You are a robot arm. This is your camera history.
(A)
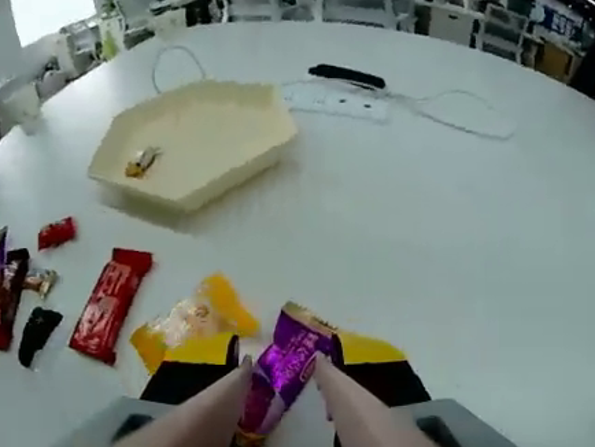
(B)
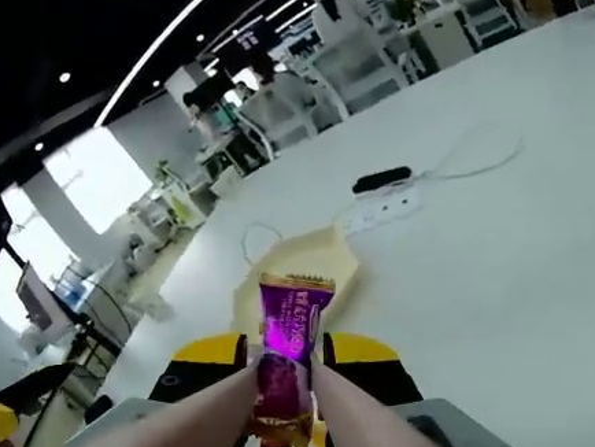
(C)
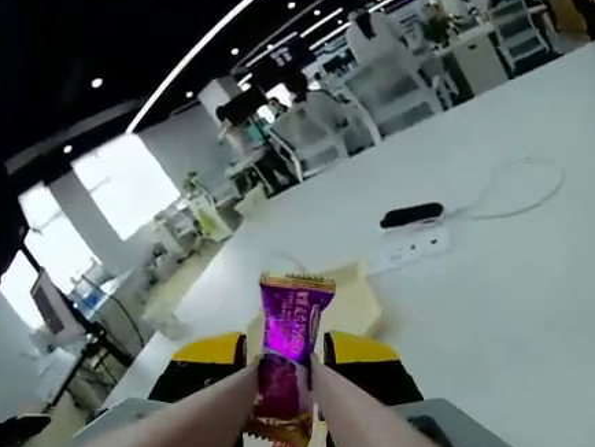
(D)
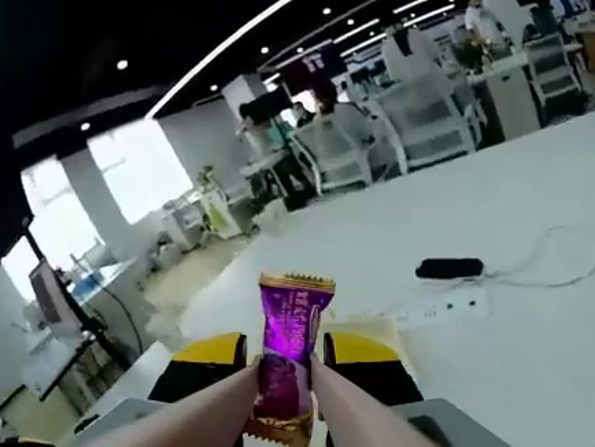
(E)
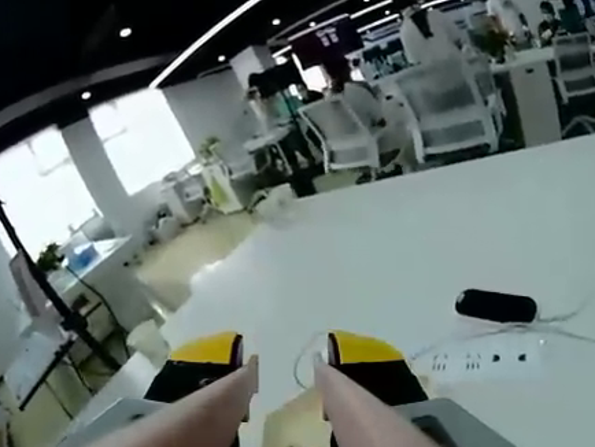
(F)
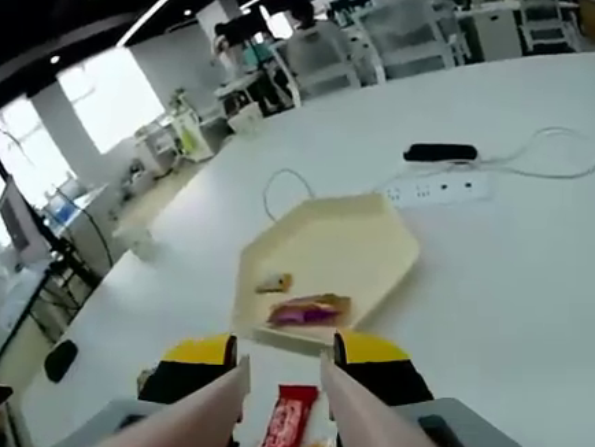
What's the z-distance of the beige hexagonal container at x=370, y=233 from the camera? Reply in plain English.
I'd estimate 33.2 centimetres.
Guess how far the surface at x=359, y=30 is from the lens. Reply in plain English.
135.1 centimetres or so.
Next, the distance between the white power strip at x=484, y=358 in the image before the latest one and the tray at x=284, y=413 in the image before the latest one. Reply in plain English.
~24.2 centimetres
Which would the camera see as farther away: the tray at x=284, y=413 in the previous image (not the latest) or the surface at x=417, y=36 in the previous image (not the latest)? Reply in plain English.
My answer is the surface at x=417, y=36 in the previous image (not the latest).
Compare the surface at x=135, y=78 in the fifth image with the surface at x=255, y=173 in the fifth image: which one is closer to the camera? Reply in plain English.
The surface at x=255, y=173 in the fifth image, by the look of it.
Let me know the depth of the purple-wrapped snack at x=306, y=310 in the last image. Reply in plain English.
Looks like 26.4 centimetres.
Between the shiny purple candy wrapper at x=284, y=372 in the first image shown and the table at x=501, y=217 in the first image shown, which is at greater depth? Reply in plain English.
Farther: the table
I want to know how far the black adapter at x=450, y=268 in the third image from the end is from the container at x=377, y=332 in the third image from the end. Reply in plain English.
It comes to 15.3 centimetres.
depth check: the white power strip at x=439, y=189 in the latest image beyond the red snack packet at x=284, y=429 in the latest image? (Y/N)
Y
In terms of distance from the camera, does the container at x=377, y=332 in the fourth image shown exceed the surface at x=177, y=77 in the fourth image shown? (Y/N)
N
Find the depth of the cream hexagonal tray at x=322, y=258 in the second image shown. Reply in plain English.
Depth: 42.9 centimetres.
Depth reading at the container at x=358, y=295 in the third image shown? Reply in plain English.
That's 38.2 centimetres.
